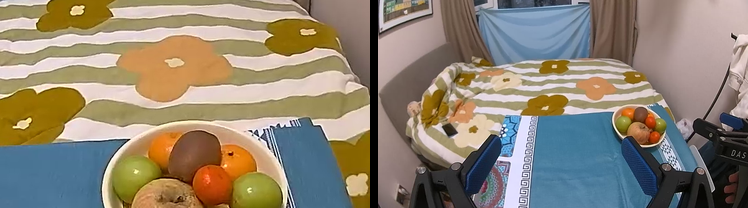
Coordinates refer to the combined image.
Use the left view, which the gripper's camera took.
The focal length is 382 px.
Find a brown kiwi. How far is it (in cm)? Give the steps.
Location: (194, 154)
Endpoints: (168, 170), (218, 138)
Size in the image = √((218 - 168)² + (170 - 138)²) = 59 px
Real size ≈ 6.1 cm
Distance = focal length × real size / size in the image = 382 × 6.1 / 59 = 39.5 cm
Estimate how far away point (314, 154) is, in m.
0.456
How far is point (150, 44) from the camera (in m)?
1.043
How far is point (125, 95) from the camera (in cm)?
88.6
